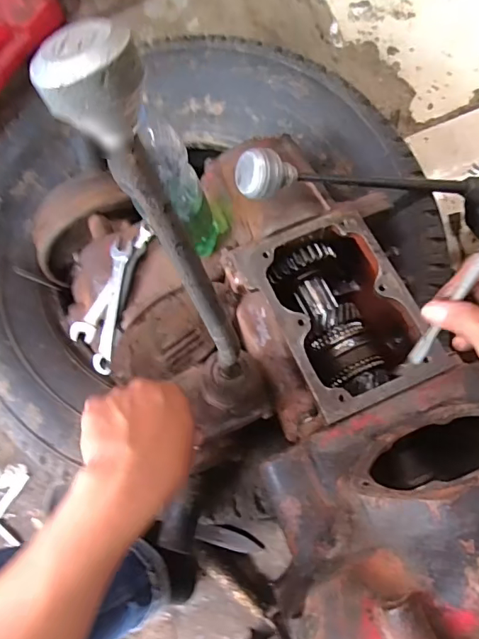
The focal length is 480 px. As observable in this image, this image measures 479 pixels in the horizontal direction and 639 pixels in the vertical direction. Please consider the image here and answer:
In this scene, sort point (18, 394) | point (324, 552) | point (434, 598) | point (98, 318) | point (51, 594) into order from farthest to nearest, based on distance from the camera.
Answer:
point (18, 394)
point (98, 318)
point (324, 552)
point (434, 598)
point (51, 594)

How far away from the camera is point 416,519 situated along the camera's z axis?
0.36 meters

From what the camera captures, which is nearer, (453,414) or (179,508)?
(453,414)

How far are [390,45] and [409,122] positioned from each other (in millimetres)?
144

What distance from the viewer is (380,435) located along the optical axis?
0.45 m

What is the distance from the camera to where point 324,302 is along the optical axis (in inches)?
21.96

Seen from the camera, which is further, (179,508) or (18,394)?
(18,394)

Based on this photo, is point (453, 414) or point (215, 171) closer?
point (453, 414)

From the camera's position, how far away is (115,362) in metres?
0.50

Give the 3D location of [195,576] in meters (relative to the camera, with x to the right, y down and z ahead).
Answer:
(-0.068, 0.398, 0.734)

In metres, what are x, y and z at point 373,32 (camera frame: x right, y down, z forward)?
(0.237, -0.510, 0.849)

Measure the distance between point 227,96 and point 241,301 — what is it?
0.32m

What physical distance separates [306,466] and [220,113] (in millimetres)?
494

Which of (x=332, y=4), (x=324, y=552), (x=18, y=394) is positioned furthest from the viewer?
(x=332, y=4)

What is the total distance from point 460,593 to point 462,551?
0.088ft

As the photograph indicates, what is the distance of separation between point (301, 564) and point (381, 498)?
0.406 ft

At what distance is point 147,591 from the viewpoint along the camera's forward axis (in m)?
0.58

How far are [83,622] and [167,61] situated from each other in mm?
677

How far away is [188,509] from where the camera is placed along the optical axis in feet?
1.86

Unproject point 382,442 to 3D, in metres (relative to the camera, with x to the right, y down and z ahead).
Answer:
(0.131, 0.113, 0.435)

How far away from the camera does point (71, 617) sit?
0.28m

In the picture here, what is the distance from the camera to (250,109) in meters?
0.66

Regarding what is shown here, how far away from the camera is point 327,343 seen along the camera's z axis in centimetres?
52.3
